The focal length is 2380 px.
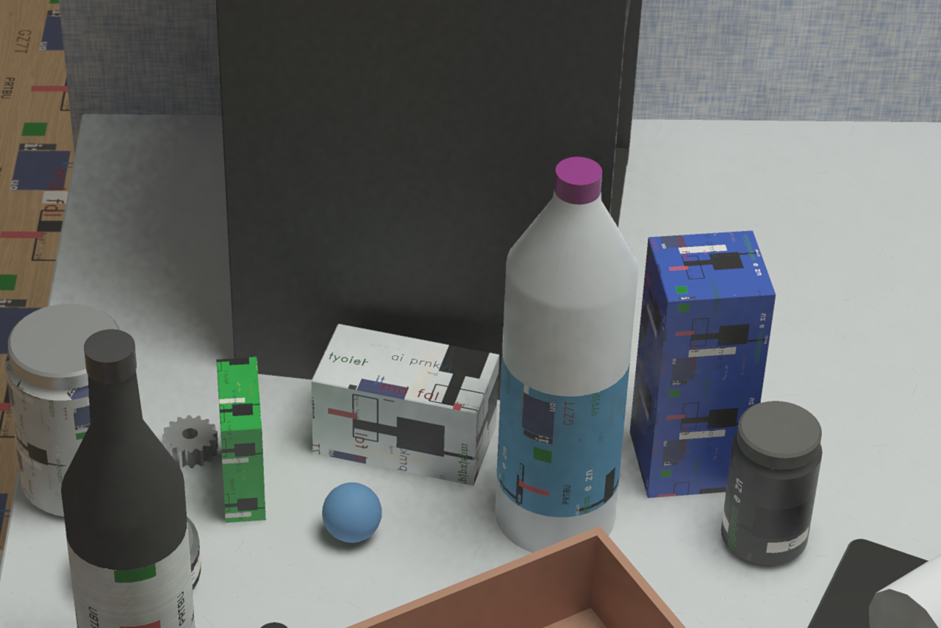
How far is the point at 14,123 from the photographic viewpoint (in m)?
3.45

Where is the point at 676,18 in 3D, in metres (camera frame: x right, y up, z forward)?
(0.177, 0.253, 2.042)

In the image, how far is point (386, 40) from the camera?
5.331 ft

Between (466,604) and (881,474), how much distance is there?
1.217 ft

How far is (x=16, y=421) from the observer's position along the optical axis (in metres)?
1.67

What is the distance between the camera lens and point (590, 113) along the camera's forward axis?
164.1 cm

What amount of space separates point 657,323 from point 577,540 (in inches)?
6.63

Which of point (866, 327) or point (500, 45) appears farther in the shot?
point (866, 327)

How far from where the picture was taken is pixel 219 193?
2.01 m

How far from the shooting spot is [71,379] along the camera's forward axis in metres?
1.63

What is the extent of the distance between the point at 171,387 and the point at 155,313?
0.09 meters

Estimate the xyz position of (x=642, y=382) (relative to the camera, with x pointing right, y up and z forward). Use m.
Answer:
(0.126, -0.050, 1.733)

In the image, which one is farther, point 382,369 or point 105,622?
point 382,369

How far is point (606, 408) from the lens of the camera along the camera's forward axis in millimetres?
1618

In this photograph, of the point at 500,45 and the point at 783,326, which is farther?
the point at 783,326

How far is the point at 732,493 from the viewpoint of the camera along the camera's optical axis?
1.67 m

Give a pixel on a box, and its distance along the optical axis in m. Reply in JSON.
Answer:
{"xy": [698, 357], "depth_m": 1.661}

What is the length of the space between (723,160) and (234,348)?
0.49 m
